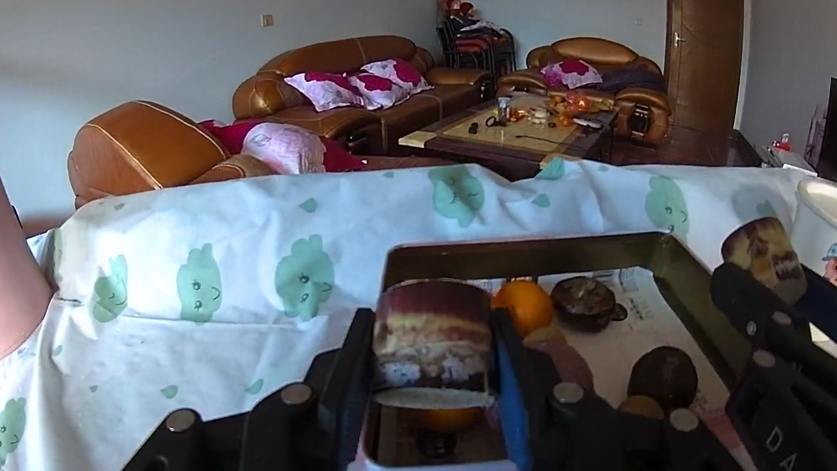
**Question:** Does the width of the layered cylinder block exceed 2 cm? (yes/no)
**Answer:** yes

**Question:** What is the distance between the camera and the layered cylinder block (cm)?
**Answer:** It's about 9.4 cm away.

